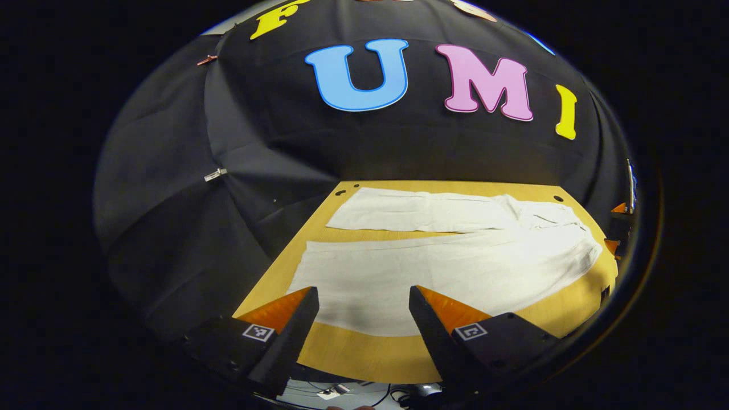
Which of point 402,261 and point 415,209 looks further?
point 415,209

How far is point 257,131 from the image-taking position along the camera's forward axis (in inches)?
24.90

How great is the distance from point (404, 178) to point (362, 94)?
1.370 feet

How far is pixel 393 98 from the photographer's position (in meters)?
0.47

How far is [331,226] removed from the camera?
55.1 cm

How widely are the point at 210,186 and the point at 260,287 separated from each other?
1.939 ft

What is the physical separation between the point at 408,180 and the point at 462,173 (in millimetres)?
231

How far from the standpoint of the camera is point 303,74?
1.463 feet

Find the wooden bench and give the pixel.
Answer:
(364, 356)

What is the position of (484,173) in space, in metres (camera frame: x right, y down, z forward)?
(0.487, -0.161, 0.606)

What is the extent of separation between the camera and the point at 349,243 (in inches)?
18.36

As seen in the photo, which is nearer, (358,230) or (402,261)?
(402,261)

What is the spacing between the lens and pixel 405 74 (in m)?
0.40

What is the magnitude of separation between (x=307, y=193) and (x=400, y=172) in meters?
0.44

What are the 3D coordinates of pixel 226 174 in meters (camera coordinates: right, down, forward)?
(-0.620, -0.175, 0.643)

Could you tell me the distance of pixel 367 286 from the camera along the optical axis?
33.9 centimetres

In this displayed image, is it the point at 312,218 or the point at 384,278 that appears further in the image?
the point at 312,218

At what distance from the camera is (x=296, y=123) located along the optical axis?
601 mm
